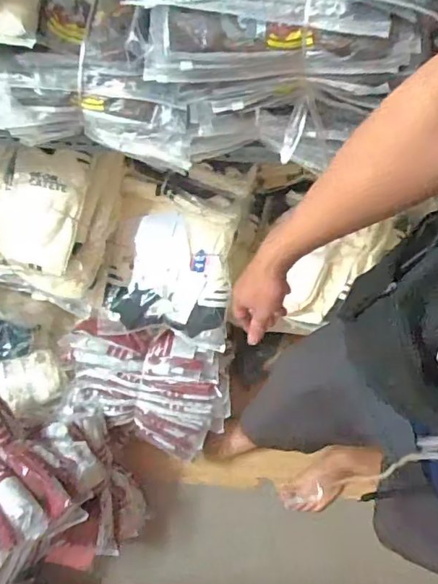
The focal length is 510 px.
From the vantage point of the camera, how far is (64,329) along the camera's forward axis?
1.335 m

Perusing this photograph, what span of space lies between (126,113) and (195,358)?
1.916 ft

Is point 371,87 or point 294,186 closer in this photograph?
point 371,87

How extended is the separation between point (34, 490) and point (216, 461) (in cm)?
45.8

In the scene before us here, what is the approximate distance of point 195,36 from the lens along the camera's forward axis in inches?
19.48

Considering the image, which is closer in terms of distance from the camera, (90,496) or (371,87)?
(371,87)

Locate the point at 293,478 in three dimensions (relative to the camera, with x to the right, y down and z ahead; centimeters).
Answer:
(17.9, 45.0, 121.4)

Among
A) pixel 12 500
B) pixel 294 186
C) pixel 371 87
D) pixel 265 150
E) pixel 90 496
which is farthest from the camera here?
pixel 294 186

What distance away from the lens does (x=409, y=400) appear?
417 mm

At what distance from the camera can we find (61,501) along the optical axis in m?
0.904

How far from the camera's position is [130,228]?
102.5 centimetres

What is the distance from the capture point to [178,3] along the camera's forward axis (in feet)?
1.611

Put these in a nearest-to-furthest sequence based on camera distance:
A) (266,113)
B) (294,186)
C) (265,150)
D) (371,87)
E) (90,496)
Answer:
1. (371,87)
2. (266,113)
3. (265,150)
4. (90,496)
5. (294,186)

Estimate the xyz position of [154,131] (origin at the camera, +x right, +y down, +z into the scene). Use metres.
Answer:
(-0.082, -0.201, 0.643)

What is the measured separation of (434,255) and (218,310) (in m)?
0.634

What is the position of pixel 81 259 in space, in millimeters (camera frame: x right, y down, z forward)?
(-248, -59, 909)

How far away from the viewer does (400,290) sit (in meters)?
0.409

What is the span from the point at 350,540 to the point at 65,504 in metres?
0.686

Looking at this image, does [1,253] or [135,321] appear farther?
[135,321]

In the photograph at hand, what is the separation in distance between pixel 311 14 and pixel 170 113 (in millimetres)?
206

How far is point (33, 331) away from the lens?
1.214 meters

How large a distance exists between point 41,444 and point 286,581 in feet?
2.160

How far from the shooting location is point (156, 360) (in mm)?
1095
